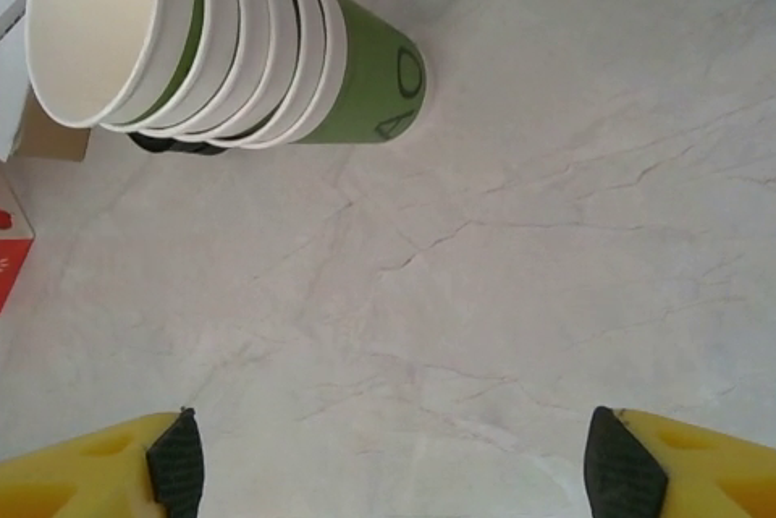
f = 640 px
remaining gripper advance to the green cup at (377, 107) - 0.238 m
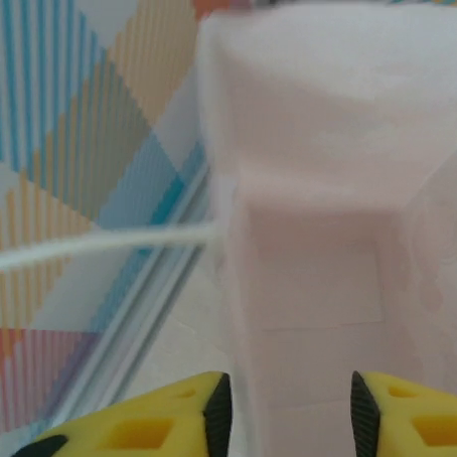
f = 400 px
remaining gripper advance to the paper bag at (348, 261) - 0.253 m
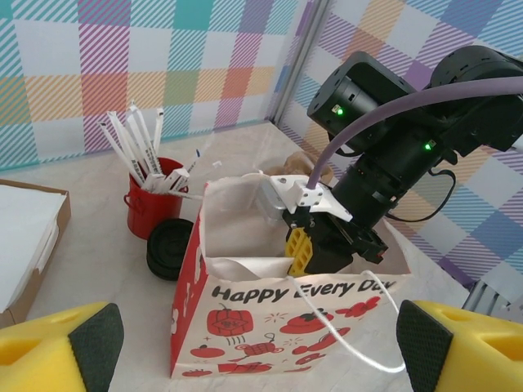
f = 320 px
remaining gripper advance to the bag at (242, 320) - 0.159 m
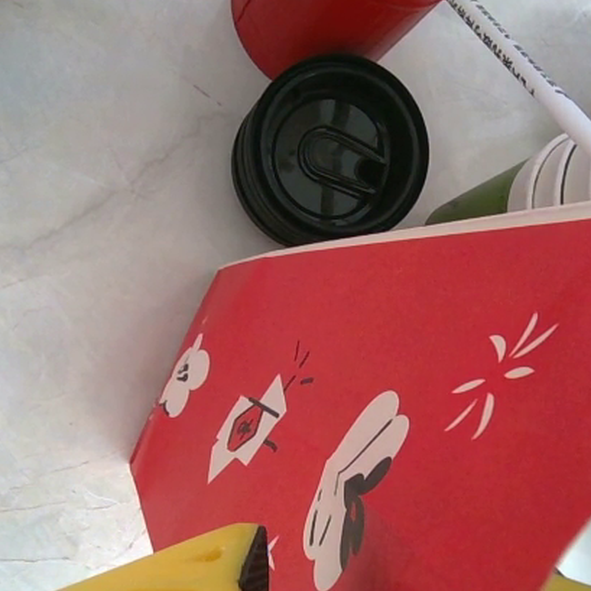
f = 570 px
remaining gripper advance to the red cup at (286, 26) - 0.252 m
